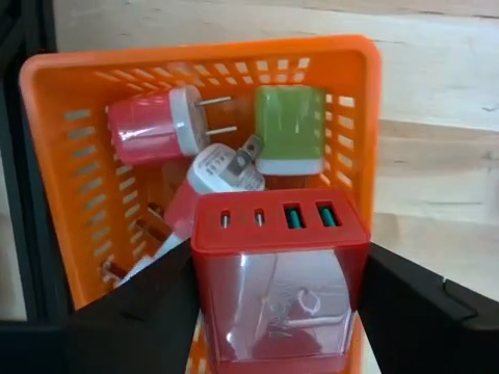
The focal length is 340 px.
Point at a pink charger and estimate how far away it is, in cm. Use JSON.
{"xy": [157, 123], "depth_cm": 12.9}
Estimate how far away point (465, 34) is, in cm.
13.8
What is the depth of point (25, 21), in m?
0.139
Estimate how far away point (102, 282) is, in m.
0.136
